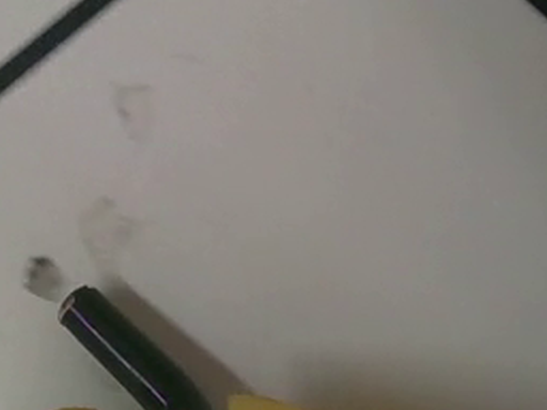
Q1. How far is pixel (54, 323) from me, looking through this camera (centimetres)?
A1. ~10.7 centimetres

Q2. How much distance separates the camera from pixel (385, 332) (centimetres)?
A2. ~10.7 centimetres

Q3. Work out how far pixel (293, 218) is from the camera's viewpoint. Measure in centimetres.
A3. ~11.0 centimetres

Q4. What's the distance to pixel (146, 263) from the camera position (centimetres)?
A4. ~10.9 centimetres

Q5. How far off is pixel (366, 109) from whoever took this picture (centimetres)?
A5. ~11.2 centimetres

